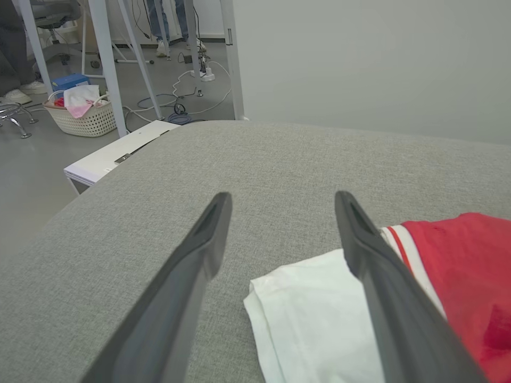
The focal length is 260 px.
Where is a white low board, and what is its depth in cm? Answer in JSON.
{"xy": [112, 155], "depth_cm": 73.1}
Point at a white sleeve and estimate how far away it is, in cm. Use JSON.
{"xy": [304, 314], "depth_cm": 16.7}
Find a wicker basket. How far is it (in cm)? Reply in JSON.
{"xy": [89, 125], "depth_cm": 114.4}
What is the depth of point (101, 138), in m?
1.211
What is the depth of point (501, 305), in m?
0.128
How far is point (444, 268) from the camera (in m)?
0.173
